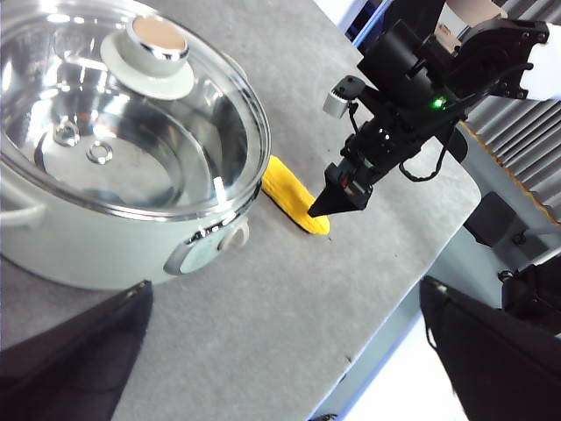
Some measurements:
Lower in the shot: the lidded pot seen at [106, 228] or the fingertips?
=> The fingertips
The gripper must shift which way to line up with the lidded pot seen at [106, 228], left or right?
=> Left
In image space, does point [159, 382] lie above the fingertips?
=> No
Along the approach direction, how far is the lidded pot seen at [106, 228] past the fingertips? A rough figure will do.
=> 5 in
